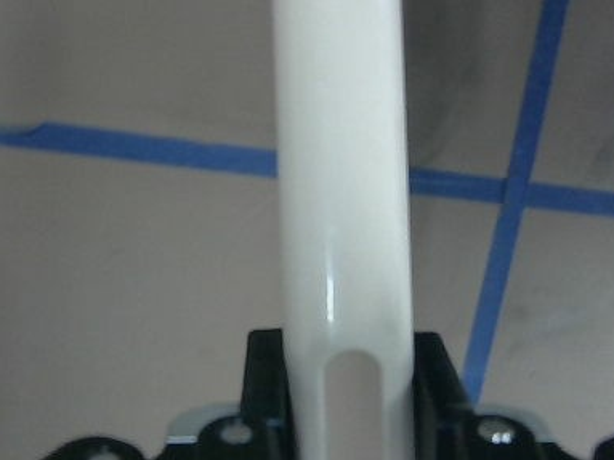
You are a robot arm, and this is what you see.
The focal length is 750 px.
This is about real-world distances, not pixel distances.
distance the point at [555, 159] and the point at [170, 343]
159 millimeters.

distance the point at [244, 388] and the point at [39, 249]
150 millimeters.

distance the point at [517, 140] and the point at [52, 343]
185 millimeters.

Please report the distance between the lens and the point at [496, 138].
277 millimeters.

Distance of the point at [244, 388] from camera < 60 millimeters?
Nope.

How far away from the viewer does the point at [517, 140] sit?
279 millimeters.

Please tell me the depth of the point at [555, 159] as seen from the camera.
283 millimeters.

What's the range from the camera to the point at [39, 249]?
258 millimeters.

